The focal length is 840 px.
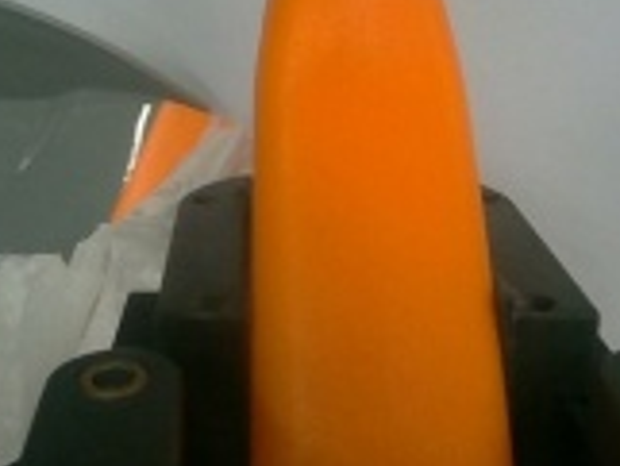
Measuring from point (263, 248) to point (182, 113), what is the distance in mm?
89

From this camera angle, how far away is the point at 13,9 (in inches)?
7.19

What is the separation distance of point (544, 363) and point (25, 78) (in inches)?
5.34

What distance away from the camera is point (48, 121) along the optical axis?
17.3 centimetres

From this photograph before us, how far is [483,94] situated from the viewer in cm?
16.2

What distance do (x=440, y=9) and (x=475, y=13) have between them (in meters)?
0.077

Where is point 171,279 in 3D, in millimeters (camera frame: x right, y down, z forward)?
(-14, 5, 84)

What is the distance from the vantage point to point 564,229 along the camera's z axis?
151 mm

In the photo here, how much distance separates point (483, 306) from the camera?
0.265ft

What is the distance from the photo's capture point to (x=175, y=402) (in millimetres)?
69

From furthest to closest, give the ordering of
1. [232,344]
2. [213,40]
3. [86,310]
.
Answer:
[213,40], [86,310], [232,344]

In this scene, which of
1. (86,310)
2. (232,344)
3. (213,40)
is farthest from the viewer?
(213,40)

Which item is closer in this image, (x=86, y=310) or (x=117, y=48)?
(x=86, y=310)

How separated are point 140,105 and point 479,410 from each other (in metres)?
0.114

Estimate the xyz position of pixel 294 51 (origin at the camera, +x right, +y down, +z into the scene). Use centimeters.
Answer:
(-0.2, -2.0, 9.1)

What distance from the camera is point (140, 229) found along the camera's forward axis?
16.0 cm

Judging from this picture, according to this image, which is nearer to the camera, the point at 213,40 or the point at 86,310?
the point at 86,310

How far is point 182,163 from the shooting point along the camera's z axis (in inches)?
6.45

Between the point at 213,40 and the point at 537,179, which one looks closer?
the point at 537,179

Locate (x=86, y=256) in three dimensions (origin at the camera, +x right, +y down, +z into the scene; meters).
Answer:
(-0.043, 0.004, 0.160)

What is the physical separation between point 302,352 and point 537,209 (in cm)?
8.8

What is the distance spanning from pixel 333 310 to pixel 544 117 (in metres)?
0.096

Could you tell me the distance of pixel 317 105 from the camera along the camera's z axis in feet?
0.287
